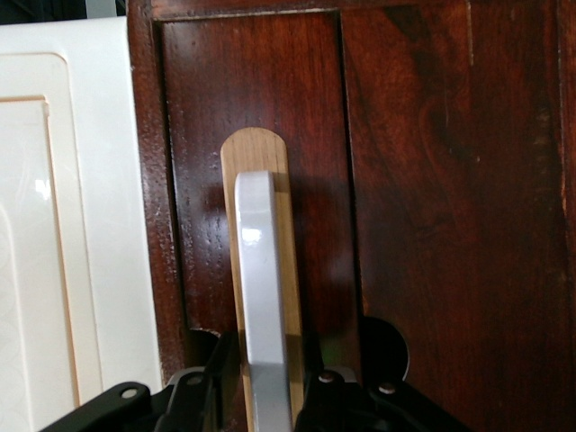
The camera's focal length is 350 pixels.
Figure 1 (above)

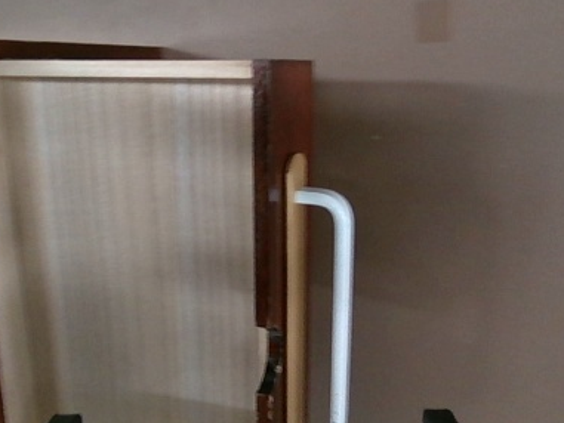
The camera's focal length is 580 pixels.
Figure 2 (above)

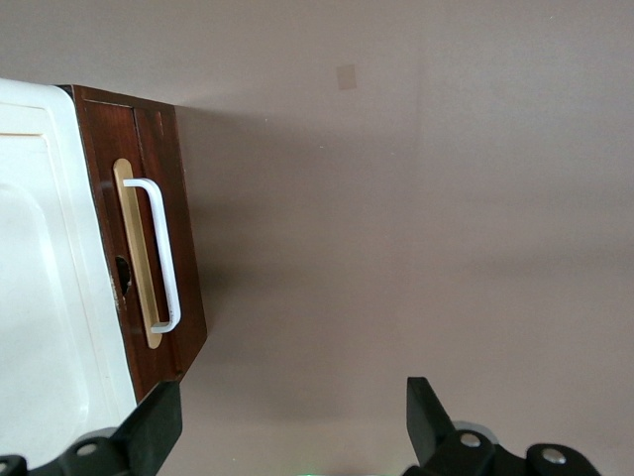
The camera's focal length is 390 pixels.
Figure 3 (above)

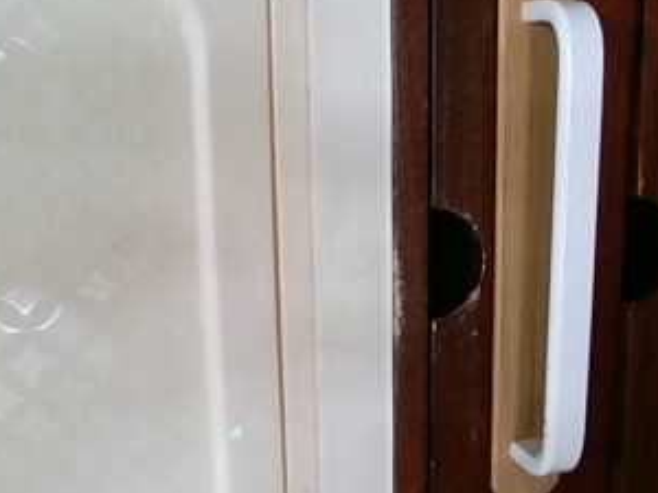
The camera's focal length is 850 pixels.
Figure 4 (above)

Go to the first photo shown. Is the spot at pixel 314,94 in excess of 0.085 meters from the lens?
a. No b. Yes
b.

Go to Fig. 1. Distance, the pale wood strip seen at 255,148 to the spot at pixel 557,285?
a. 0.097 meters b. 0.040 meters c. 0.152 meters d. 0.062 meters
c.

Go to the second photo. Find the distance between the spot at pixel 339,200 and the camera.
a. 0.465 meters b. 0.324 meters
b.

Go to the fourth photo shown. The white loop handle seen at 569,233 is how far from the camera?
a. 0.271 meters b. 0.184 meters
a.

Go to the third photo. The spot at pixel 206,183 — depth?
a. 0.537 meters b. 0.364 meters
a.

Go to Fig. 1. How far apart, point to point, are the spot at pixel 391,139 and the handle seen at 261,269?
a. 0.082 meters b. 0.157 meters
a.

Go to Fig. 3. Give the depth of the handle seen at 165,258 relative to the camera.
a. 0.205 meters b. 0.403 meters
b.

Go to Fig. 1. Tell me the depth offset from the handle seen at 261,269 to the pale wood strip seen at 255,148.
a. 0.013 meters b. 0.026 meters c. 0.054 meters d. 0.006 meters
b.

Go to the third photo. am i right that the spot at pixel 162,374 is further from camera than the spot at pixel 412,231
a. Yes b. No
b.

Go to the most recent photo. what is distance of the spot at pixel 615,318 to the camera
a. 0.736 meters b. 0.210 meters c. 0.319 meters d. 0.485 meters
c.

